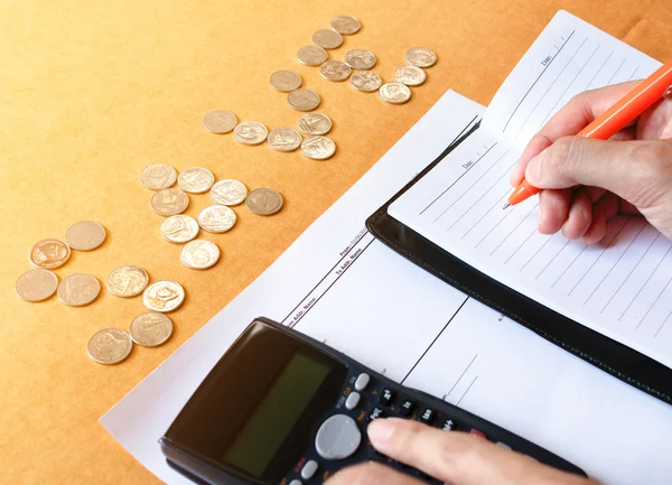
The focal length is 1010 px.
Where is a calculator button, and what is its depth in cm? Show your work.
Position in the image: (337, 437)
Opposite edges: (318, 454), (355, 422)
Apparent size = √((355 − 318)² + (454 − 422)²) = 49 px
Actual size ≈ 1.9 cm
Distance = focal length × actual size / apparent size = 1010 × 1.9 / 49 = 39.2 cm
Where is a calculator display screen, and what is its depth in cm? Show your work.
Position in the image: (276, 413)
Opposite edges: (239, 467), (315, 358)
Apparent size = √((315 − 239)² + (467 − 358)²) = 133 px
Actual size ≈ 5.4 cm
Distance = focal length × actual size / apparent size = 1010 × 5.4 / 133 = 41.0 cm
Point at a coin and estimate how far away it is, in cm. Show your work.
Position in the image: (109, 346)
Opposite edges: (86, 351), (131, 342)
Apparent size = √((131 − 86)² + (351 − 342)²) = 46 px
Actual size ≈ 2.0 cm
Distance = focal length × actual size / apparent size = 1010 × 2.0 / 46 = 43.9 cm
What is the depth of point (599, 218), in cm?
48.2
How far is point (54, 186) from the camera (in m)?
0.50
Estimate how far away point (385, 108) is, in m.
0.56
